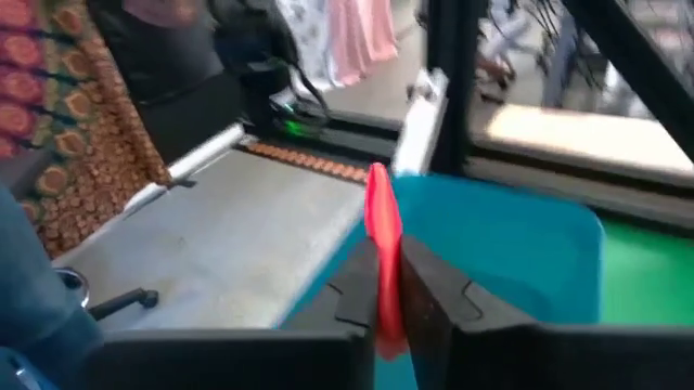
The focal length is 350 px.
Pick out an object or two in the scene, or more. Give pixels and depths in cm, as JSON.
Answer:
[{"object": "red chilli", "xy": [378, 221], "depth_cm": 10.5}]

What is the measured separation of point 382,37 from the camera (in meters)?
2.97

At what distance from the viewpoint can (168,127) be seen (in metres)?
1.77

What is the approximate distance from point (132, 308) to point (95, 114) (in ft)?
2.69

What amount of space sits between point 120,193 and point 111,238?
0.21m

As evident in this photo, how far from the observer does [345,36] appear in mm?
2591

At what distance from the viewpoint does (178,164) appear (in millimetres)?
1863

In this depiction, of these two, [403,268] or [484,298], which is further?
[403,268]

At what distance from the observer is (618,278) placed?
0.798 feet

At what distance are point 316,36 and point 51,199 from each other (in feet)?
6.09

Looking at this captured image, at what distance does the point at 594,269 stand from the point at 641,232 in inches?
5.97

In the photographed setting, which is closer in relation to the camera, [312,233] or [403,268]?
[403,268]

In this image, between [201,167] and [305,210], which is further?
[201,167]

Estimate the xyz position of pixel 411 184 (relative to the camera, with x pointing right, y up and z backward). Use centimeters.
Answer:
(4.7, 0.6, -25.0)

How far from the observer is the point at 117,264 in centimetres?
144.1

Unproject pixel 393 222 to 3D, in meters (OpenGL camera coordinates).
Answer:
(0.014, -0.009, -0.105)

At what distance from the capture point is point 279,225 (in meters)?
1.54

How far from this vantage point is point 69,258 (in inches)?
59.31
